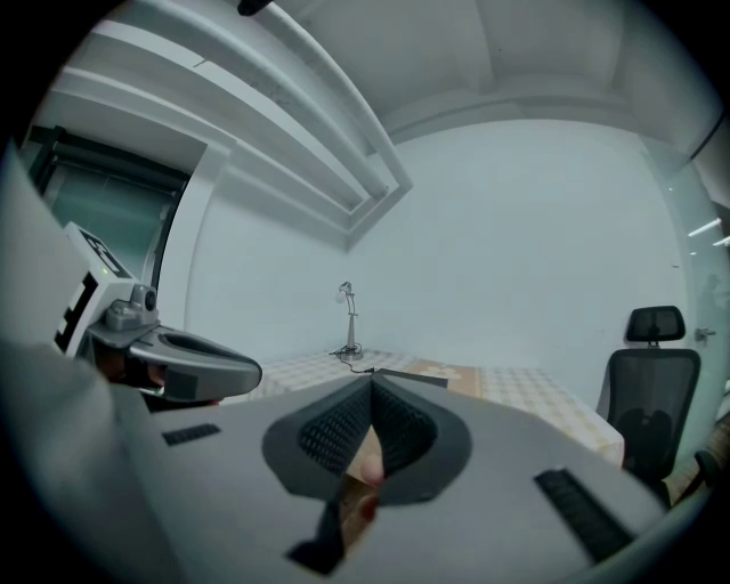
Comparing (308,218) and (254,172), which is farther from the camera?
(308,218)

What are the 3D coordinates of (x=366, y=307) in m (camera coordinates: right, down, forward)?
(-0.021, 0.115, 1.143)

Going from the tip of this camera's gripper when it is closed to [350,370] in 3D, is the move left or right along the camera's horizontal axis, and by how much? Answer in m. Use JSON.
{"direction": "left", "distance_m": 0.079}

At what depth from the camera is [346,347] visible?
933 millimetres

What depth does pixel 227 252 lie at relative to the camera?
637 mm

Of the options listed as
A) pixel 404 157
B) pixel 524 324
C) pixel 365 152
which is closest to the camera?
pixel 524 324

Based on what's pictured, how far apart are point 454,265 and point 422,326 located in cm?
38.6

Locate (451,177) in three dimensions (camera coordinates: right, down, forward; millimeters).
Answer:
(530, -738, 938)

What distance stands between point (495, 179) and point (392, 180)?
0.717 meters

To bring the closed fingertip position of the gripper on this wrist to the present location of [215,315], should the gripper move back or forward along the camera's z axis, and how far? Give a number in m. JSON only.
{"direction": "forward", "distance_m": 0.477}

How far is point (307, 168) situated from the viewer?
951 mm

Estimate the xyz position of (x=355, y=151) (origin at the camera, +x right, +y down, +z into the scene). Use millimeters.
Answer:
(-84, -811, 835)

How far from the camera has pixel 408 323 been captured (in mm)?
976

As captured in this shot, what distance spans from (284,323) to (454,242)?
3.420 ft

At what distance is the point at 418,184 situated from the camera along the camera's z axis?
1060mm

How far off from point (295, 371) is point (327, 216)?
1021mm

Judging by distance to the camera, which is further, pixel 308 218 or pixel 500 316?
pixel 308 218

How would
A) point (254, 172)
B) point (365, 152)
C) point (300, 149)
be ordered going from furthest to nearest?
point (365, 152)
point (300, 149)
point (254, 172)

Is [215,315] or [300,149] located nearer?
[215,315]

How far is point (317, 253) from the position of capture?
1081 mm

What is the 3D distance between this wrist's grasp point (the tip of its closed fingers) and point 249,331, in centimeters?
83.2

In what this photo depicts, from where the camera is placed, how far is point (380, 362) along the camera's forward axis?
86.4 cm

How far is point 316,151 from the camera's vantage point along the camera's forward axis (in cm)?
96.6

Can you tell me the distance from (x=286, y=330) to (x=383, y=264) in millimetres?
716

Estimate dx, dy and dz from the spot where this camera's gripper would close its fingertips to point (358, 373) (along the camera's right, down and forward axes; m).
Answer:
(-0.040, 0.304, 0.585)

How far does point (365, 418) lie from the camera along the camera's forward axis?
8.8 centimetres

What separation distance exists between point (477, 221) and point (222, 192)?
1.320 metres
